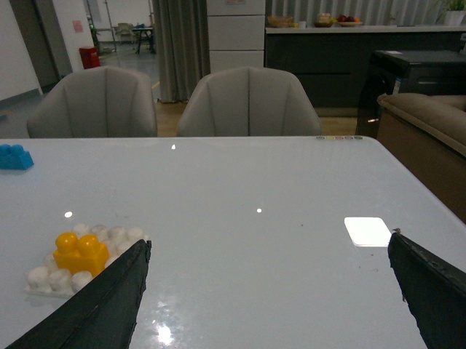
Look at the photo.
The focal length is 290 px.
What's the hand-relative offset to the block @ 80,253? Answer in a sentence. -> Travel 213mm to the left, 212mm down and 208mm forward.
